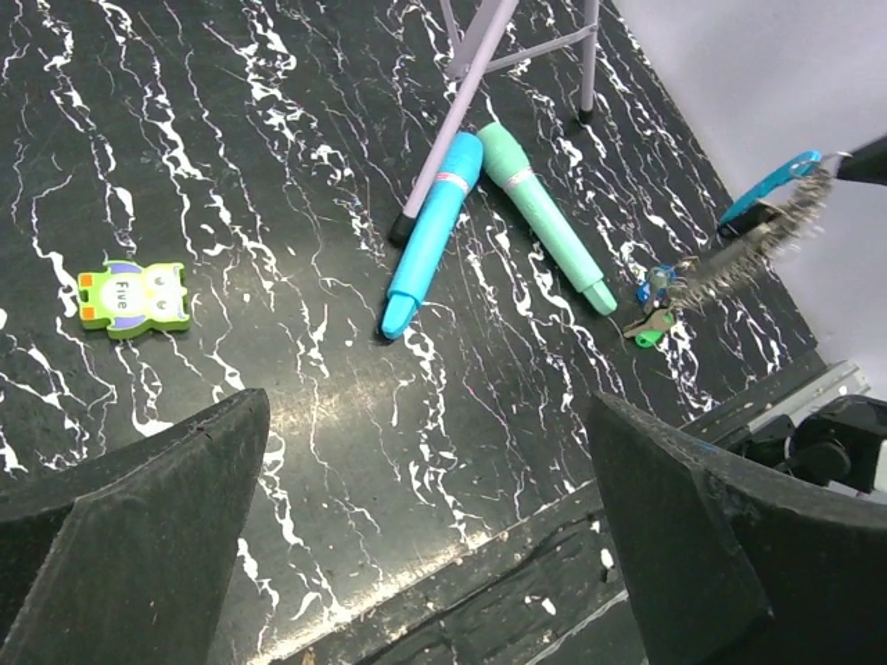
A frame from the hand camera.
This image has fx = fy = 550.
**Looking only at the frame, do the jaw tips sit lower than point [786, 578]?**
No.

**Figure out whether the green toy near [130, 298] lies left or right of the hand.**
The green toy near [130, 298]? left.

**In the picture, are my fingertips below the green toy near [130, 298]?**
Yes.

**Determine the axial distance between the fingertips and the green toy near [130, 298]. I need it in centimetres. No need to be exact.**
About 19 centimetres, forward only.

